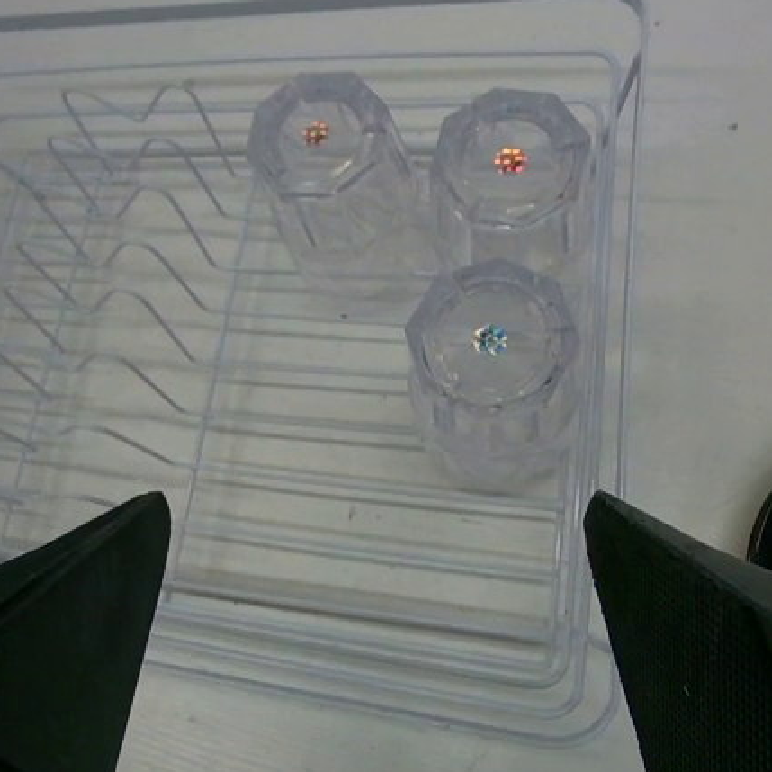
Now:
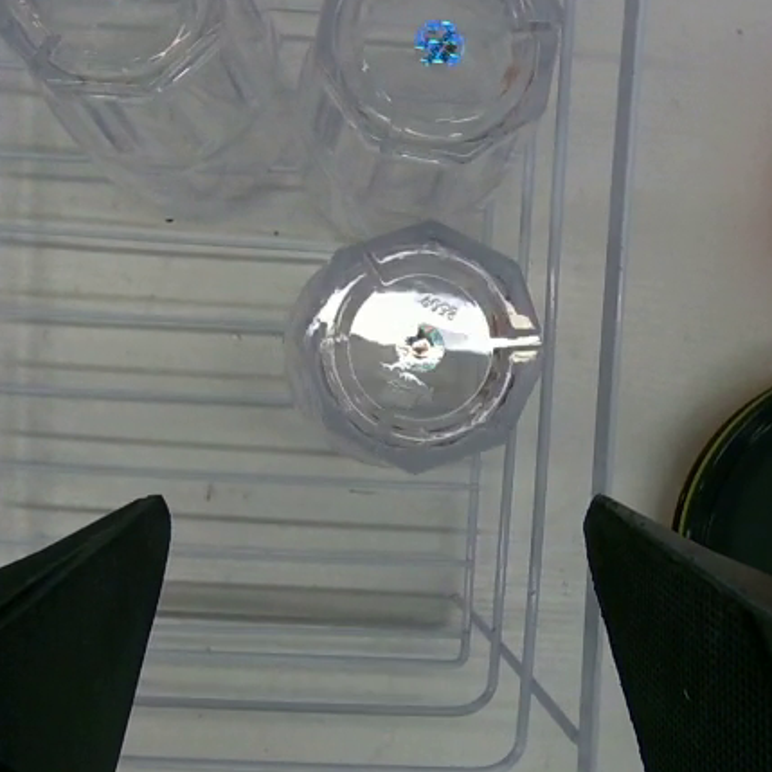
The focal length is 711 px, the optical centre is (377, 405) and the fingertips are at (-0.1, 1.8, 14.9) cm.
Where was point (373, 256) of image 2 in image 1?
[460, 281]
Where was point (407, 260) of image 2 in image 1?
[482, 283]
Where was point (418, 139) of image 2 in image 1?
[497, 217]
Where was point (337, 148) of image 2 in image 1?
[450, 238]
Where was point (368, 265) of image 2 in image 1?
[456, 287]
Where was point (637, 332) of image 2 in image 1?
[707, 400]
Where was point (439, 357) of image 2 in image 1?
[502, 347]
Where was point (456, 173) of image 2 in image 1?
[525, 241]
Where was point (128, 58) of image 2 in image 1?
[323, 178]
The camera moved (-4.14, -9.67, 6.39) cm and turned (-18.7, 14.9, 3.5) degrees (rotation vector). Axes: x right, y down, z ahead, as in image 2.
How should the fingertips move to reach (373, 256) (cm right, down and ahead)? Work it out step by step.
In image 1: (460, 281)
Lens distortion: small
Corrected for the turn = (460, 281) rotated by (18.7, -14.9, -3.5) degrees = (254, 15)
Disparity in y = 15 - 256 = -241 px
Pixels from centre = 15 - 405 = -390 px
Depth = (focal length × move down - pixels from centre × move ahead) / disparity = (711 × (-9.67) - (-390) × 6.39) / (-241) = (-6875.37 - (-2492.1)) / (-241) = -4383.27 / (-241) = 18.2 cm
Right of the camera = (x - centre x) × depth / focal length = (373 - 377) × 18.2 / 711 = -0.1 cm
Down from the camera = (y - centre y) × depth / focal length = (256 - 405) × 18.2 / 711 = -3.8 cm
Offset = (right, down, depth) - fingertips = (-0.1, -3.8, 18.2) - (-0.1, 1.8, 14.9) = (0.0, -5.6, 3.3) cm
Between the fingers? no
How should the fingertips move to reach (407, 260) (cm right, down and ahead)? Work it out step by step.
In image 1: (482, 283)
Lens distortion: small
Corrected for the turn = (482, 283) rotated by (18.7, -14.9, -3.5) degrees = (279, 18)
Disparity in y = 18 - 260 = -242 px
Pixels from centre = 18 - 405 = -387 px
Depth = (focal length × move down - pixels from centre × move ahead) / disparity = (711 × (-9.67) - (-387) × 6.39) / (-242) = (-6875.37 - (-2472.93)) / (-242) = -4402.44 / (-242) = 18.2 cm
Right of the camera = (x - centre x) × depth / focal length = (407 - 377) × 18.2 / 711 = 0.8 cm
Down from the camera = (y - centre y) × depth / focal length = (260 - 405) × 18.2 / 711 = -3.7 cm
Offset = (right, down, depth) - fingertips = (0.8, -3.7, 18.2) - (-0.1, 1.8, 14.9) = (0.9, -5.5, 3.3) cm
Between the fingers? no
